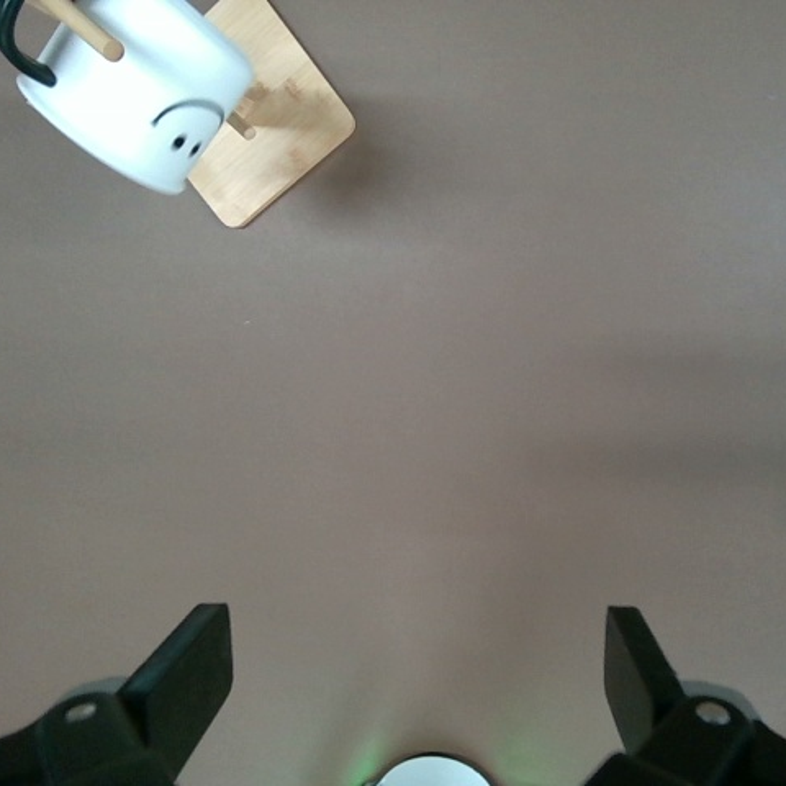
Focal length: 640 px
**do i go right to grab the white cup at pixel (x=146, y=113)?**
No.

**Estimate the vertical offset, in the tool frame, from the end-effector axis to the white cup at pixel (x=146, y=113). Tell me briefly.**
It's 7.6 inches up in the gripper's frame.

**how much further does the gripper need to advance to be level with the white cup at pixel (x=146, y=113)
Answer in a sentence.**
The axial distance from the jaws to the white cup at pixel (x=146, y=113) is 6.9 inches.

